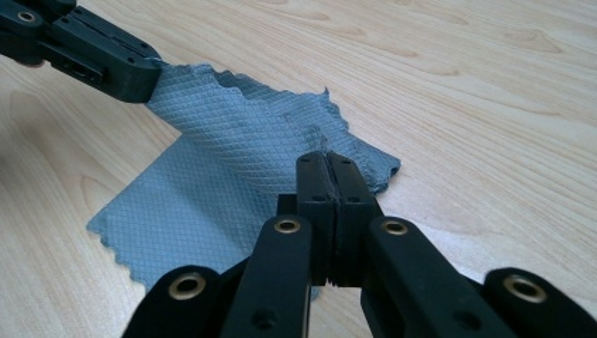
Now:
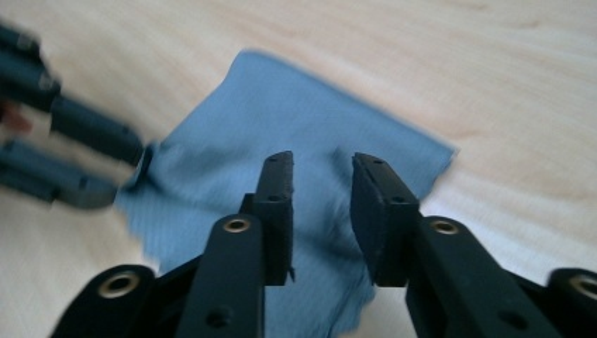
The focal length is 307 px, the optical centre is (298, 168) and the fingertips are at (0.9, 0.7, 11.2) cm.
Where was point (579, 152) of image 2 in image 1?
[482, 191]
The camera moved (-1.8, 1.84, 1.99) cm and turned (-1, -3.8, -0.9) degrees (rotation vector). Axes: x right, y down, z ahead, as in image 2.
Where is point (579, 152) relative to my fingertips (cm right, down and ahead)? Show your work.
Match in image 1: (482, 191)
Lens distortion: small
Corrected for the turn = (482, 191) rotated by (1, 3.8, 0.9) degrees = (510, 190)
Parallax in x = 510 − 579 = -69 px
Pixels from centre = 510 − 298 = 212 px
Depth = (focal length × move right − pixels from centre × move ahead) / parallax = (307 × (-1.8) − 212 × 1.99) / (-69) = (-552.6 − 421.88) / (-69) = -974.48 / (-69) = 14.1 cm
Right of the camera ≈ 13.1 cm
Down from the camera ≈ -0.7 cm
From the fingertips = (right, down, depth) − fingertips = (13.1, -0.7, 14.1) − (0.9, 0.7, 11.2) = (12.2, -1.4, 2.9) cm
Between the fingers? no
